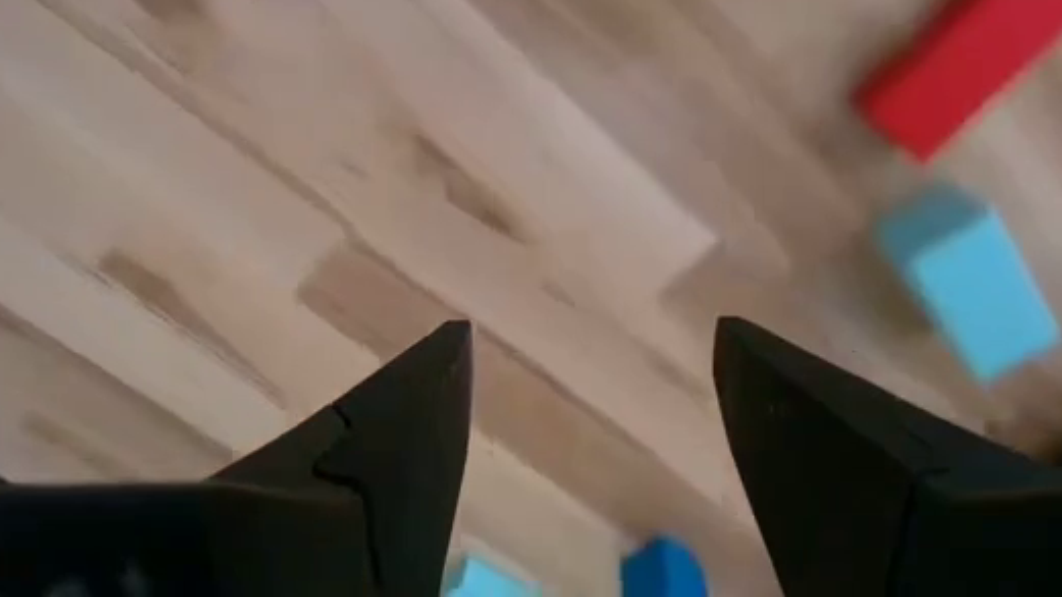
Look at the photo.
Q1. Please compute the straight-line distance between the red bar near (x=1014, y=5) and the teal block near (x=965, y=280). I need it in m.
A1. 0.086

Q2. Measure the teal block for me, longest side. I need it in m.
A2. 0.068

Q3. How much distance separates the camera from the red bar (m)?
A3. 0.193

